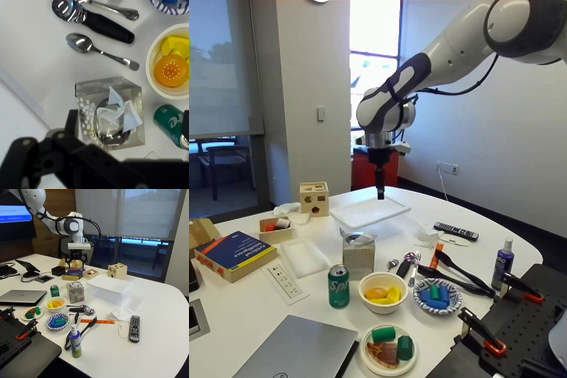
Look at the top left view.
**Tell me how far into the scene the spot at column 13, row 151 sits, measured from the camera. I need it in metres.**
0.099 m

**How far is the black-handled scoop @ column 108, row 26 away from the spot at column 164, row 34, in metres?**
0.114 m

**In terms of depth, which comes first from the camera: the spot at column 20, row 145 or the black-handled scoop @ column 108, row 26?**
the spot at column 20, row 145

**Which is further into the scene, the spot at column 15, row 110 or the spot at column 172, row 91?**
the spot at column 172, row 91

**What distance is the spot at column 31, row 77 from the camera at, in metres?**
0.432 m

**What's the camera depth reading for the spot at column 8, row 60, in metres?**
0.418 m

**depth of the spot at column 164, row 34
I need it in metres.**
0.385 m

